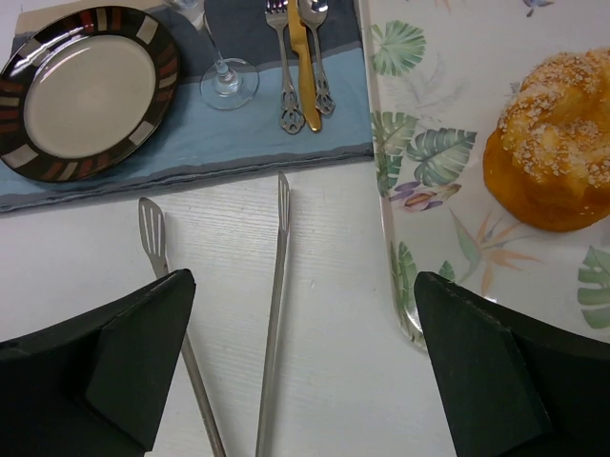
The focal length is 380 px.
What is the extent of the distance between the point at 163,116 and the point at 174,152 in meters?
0.04

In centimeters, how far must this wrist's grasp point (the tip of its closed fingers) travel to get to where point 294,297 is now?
18.4

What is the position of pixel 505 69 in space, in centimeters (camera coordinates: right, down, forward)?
(19.7, -15.1, 35.8)

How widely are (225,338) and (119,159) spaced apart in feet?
0.66

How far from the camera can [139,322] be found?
10.4 centimetres

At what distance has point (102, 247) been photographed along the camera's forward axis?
14.53 inches

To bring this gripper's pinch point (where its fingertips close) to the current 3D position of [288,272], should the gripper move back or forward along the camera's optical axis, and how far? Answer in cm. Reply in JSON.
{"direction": "forward", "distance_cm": 18.7}

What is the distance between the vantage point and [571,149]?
241mm

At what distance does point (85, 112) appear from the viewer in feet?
1.34

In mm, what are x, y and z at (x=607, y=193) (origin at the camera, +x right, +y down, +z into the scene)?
(203, -22, 246)

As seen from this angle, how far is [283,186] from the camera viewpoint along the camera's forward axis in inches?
14.21

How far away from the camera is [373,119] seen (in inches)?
13.79

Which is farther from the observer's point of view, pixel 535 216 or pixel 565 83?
pixel 535 216

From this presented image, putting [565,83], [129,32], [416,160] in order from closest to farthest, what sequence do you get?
[565,83] < [416,160] < [129,32]

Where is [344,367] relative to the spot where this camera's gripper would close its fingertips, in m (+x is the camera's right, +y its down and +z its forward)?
(0.035, 0.094, 0.157)

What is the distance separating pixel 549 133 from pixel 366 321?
0.631ft

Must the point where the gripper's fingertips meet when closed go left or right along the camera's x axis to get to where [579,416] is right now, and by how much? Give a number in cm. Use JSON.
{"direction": "right", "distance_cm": 4.6}

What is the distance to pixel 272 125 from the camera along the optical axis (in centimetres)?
37.7

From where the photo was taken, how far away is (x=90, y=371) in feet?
0.27

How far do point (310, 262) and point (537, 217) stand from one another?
189 millimetres

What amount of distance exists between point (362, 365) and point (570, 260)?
189mm

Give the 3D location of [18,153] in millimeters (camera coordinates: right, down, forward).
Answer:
(-298, -77, 390)

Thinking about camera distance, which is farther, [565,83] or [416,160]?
[416,160]

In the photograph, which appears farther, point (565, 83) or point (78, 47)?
point (78, 47)

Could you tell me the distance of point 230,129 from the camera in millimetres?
381

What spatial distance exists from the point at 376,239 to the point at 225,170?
159 millimetres

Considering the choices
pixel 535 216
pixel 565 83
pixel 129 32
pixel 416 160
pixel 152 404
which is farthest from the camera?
pixel 129 32
